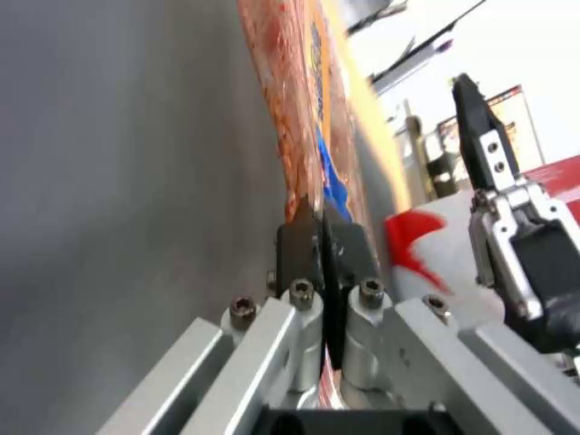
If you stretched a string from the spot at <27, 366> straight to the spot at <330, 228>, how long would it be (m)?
0.104 meters.
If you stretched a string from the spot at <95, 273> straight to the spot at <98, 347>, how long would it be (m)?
0.018 meters.
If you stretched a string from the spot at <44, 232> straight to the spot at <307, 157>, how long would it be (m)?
0.100 meters.
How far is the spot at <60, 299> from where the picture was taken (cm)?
8.9 centimeters.
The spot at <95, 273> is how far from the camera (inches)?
3.9 inches.
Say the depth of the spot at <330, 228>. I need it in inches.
4.9 inches.
